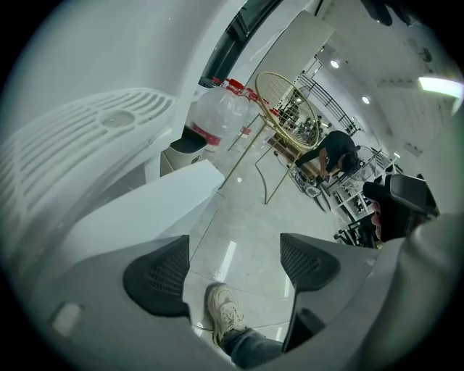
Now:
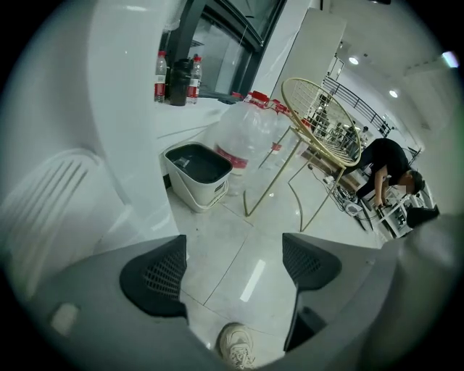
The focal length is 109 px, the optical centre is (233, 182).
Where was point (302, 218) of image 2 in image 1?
[266, 194]
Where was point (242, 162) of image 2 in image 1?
[216, 139]
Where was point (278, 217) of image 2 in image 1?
[245, 191]
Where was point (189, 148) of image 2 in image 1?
hidden
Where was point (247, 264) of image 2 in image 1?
[221, 228]
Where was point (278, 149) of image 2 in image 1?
[248, 133]
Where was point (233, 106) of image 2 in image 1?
[210, 90]
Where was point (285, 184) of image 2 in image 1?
[252, 165]
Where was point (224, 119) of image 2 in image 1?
[201, 101]
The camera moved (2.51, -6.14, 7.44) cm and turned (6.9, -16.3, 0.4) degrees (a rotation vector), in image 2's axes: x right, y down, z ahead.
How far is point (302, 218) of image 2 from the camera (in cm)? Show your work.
Same point in image 1: (266, 194)
Lens distortion: too large to triangulate
Depth by eye ≈ 66.0 cm
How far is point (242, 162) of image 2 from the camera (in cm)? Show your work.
Same point in image 1: (216, 139)
Lens distortion: small
Corrected for the turn = (216, 139) rotated by (-6.9, 16.3, -0.4) degrees = (247, 154)
Parallax in y = 154 - 162 = -8 px, too small to triangulate
Depth by eye ≈ 47.9 cm
